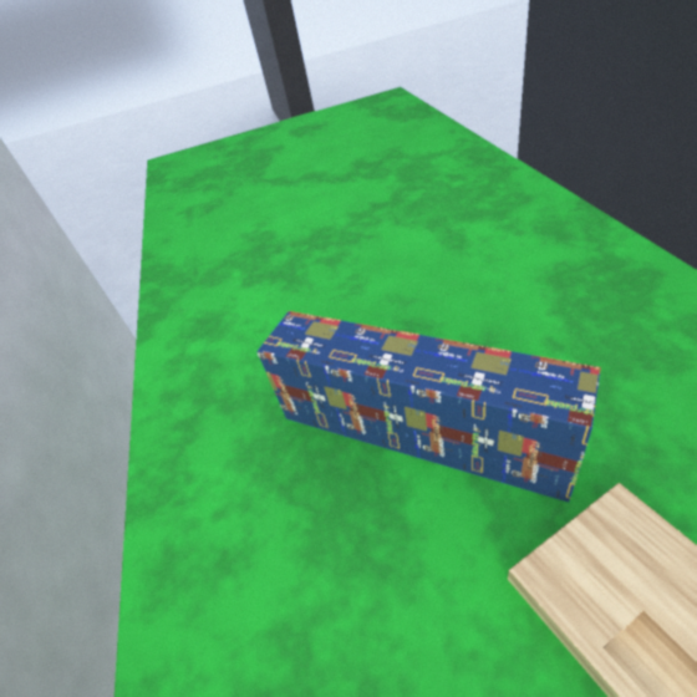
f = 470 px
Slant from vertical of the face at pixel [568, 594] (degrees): 90
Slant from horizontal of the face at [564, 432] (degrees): 90
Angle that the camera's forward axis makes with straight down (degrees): 47
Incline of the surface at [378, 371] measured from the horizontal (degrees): 2
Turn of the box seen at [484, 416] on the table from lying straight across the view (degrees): 25
